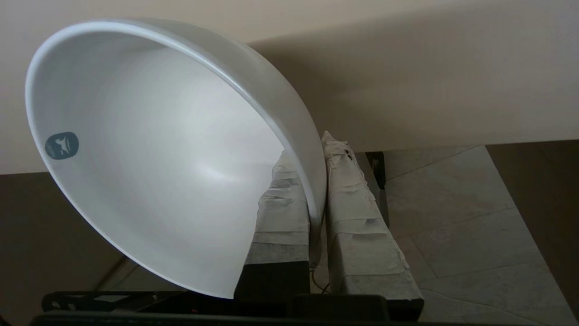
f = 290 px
Looking at this photo, what's the depth of the spot at pixel (331, 22), in mm?
146
Camera distance of the dish at (158, 149), in mm?
192
So how far away from us is the spot at pixel (488, 216) in this picture, in mm?
1249
What is the direct line distance between the spot at pixel (331, 22) and the dish at (158, 149), in mm?
132
Checking: how far is the spot at pixel (46, 215) from my camera right now, in mm?
956
Estimate depth: the spot at pixel (113, 67). Report lengths in mm.
150
Tell me which of the spot at pixel (128, 155) and the spot at pixel (405, 183) is more distant from the lens.
spot at pixel (405, 183)
